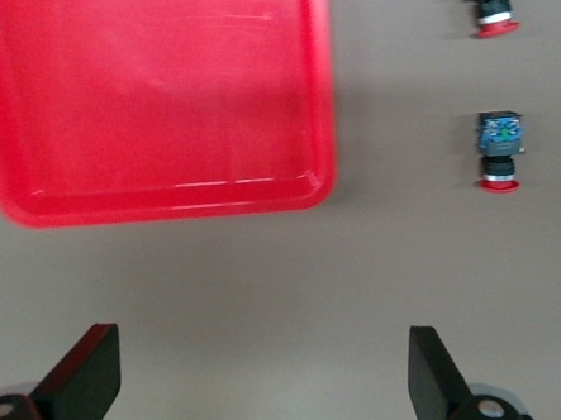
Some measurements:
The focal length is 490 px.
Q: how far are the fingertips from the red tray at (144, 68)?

362 millimetres.

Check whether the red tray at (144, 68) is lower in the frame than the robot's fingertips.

No.

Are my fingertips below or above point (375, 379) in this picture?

Above.

